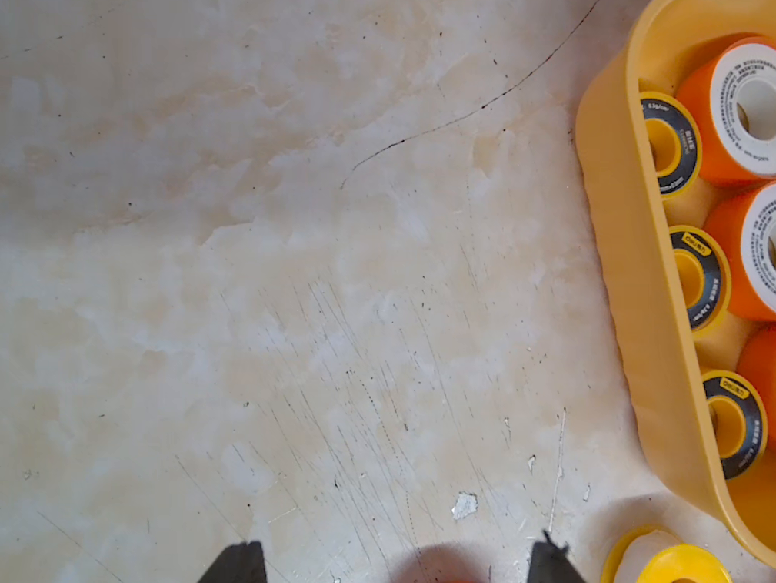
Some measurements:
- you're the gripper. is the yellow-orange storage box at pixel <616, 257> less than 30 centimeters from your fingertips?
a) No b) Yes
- b) Yes
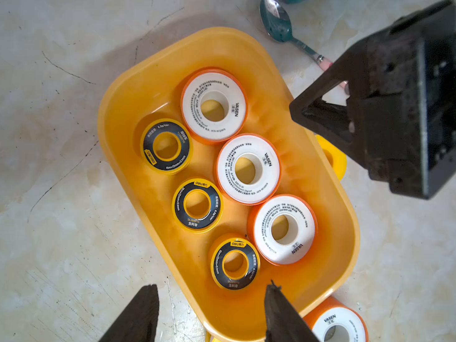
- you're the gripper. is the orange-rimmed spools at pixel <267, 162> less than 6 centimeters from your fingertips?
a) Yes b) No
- b) No
